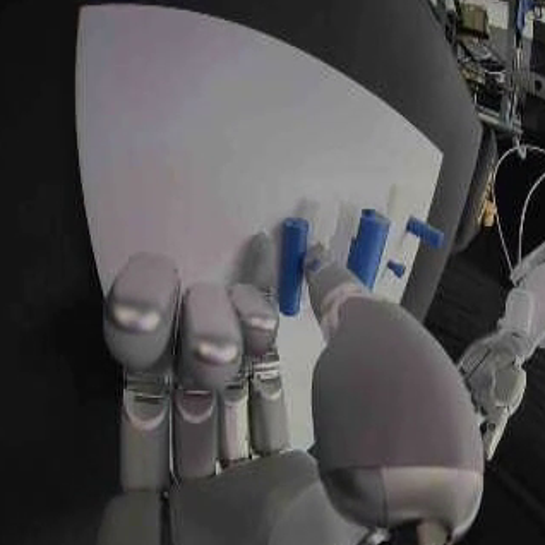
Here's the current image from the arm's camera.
At what distance from the camera does the short blue peg at (293, 264) appear in centimeters? Answer in JSON.
Answer: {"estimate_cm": 13.8}
Check whether the distance from the camera to the surface at (228, 173) exceeds 20 cm. Answer in JSON.
Answer: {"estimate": false}
What is the true 3D distance from the short blue peg at (293, 264) to the surface at (412, 211) in centimeters? Answer in JSON.
Answer: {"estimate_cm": 20.4}
So how far away from us is the surface at (288, 215) in this picture in centimeters? Answer in JSON.
Answer: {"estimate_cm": 14.1}
Which has the larger distance to the camera, the surface at (412, 211) or the surface at (487, 211)? Answer in JSON.
Answer: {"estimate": "surface at (487, 211)"}
Find the depth of the surface at (431, 285). I need it in centimeters. Answer in JSON.
Answer: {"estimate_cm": 52.4}
Report the depth value at the surface at (177, 209). I need it in centimeters. Answer in JSON.
Answer: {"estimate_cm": 10.1}
Tell me the distance between the camera and the surface at (396, 172). I need it in centimeters. Answer in JSON.
Answer: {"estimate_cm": 20.0}
